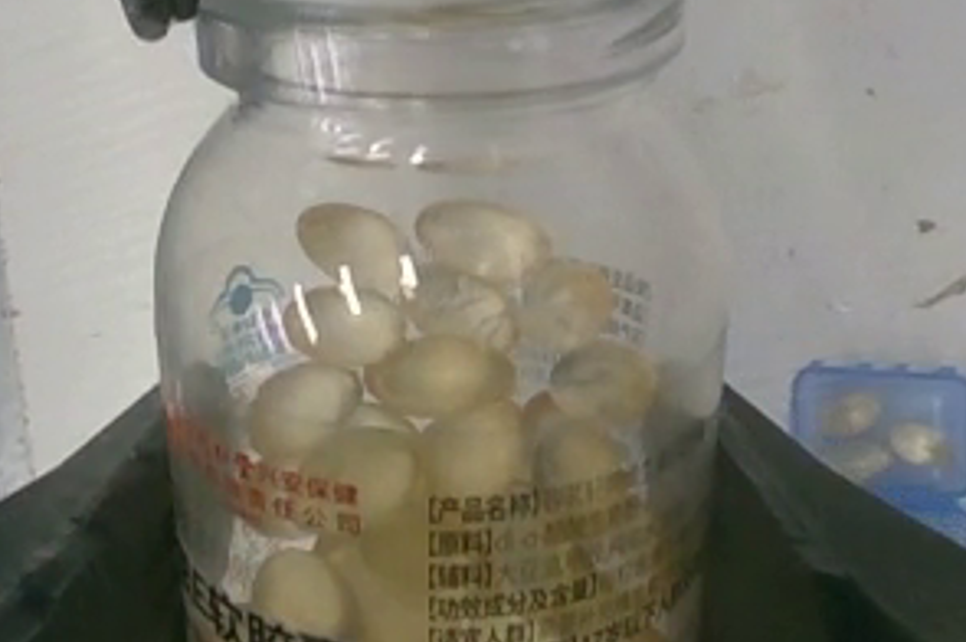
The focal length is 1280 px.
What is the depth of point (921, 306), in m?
0.299
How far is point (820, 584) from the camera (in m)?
0.086
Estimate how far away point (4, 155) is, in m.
0.345
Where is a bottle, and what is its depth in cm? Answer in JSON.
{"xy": [443, 244], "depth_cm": 9.4}
